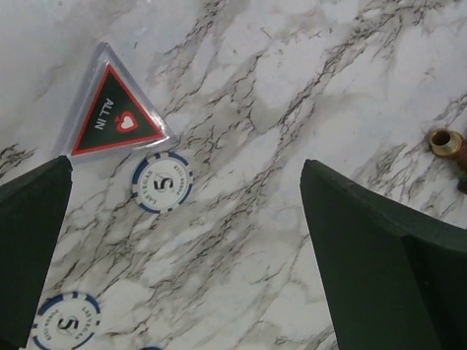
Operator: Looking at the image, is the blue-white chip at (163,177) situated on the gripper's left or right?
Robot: left
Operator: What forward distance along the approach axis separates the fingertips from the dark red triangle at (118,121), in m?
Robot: roughly 0.055 m
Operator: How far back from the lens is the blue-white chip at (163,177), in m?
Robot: roughly 0.240 m
